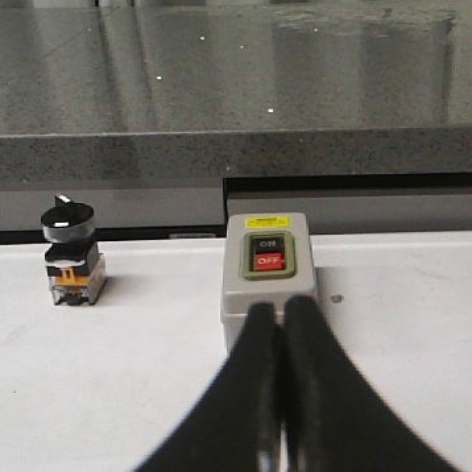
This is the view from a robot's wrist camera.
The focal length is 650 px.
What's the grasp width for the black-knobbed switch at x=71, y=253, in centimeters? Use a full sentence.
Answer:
The black-knobbed switch at x=71, y=253 measures 3.4 cm across.
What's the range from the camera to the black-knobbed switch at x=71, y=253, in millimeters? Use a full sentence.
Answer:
The estimated depth of the black-knobbed switch at x=71, y=253 from the camera is 436 mm.
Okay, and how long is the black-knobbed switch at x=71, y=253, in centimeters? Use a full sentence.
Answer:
Judging from the image, the black-knobbed switch at x=71, y=253 is about 7.4 cm long.
